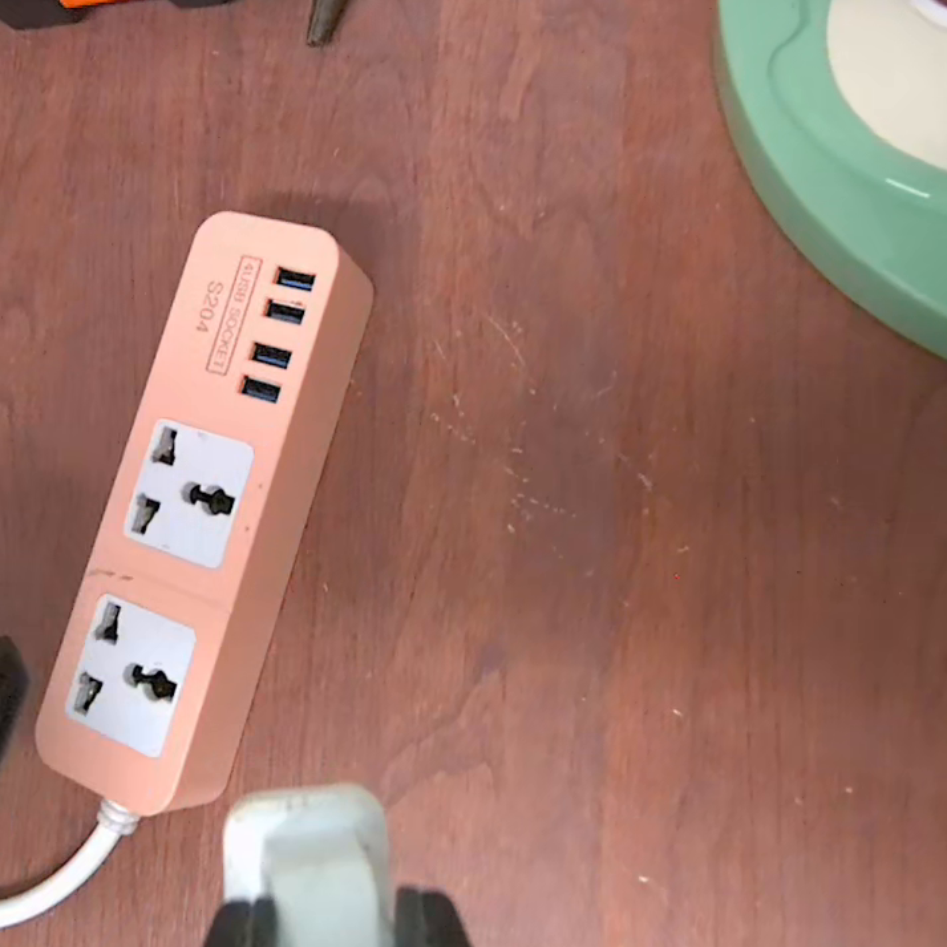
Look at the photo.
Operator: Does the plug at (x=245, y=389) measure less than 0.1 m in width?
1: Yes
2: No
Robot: 1
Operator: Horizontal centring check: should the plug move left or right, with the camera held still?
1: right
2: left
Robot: 1
